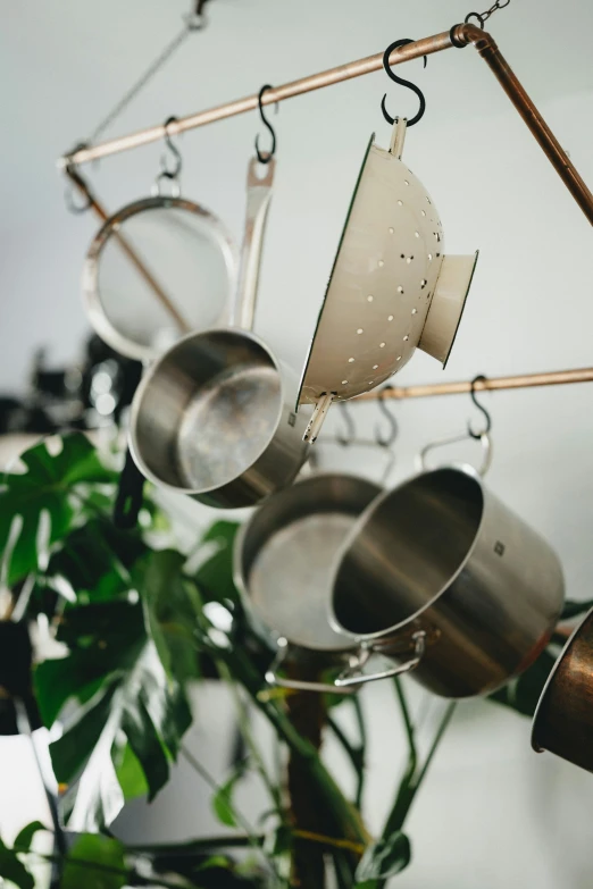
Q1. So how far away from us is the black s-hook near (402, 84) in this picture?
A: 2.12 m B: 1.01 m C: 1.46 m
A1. B

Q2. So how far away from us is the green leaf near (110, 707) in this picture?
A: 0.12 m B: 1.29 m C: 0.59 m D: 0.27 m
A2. B

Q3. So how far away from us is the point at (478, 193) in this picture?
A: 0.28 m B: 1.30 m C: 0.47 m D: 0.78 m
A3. B

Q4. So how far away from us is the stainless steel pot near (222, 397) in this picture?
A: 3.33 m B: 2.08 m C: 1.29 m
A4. C

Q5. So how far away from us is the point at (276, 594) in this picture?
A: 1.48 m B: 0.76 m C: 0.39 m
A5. A

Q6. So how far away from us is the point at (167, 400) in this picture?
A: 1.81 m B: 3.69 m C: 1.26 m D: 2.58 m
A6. C

